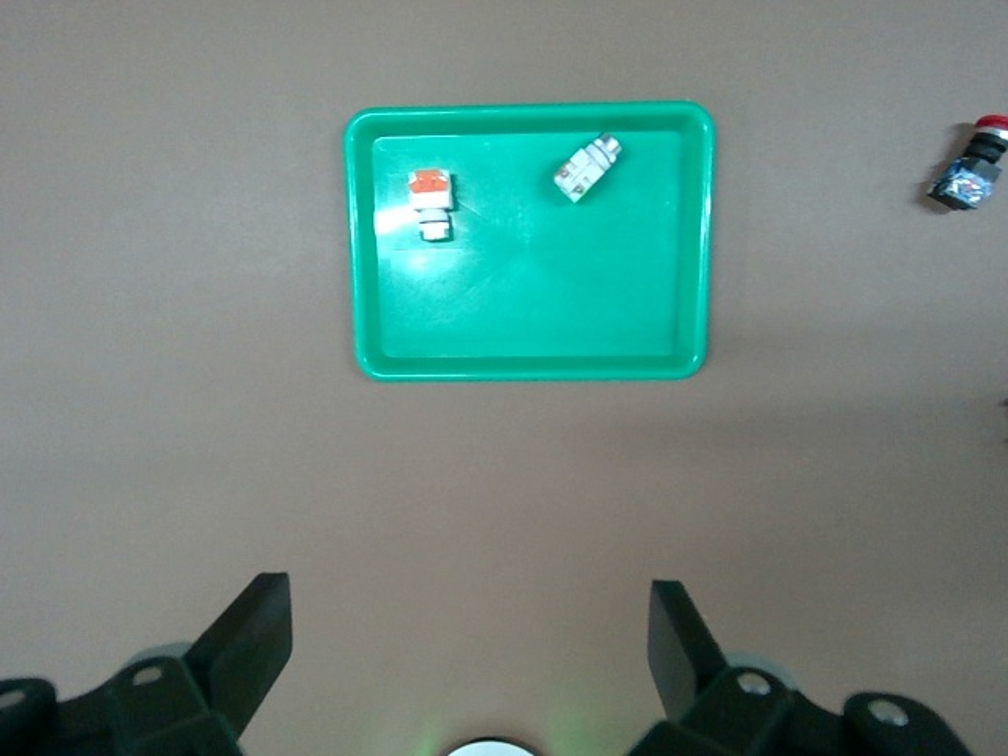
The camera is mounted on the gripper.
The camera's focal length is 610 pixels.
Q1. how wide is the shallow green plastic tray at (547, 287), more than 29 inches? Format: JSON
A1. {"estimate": false}

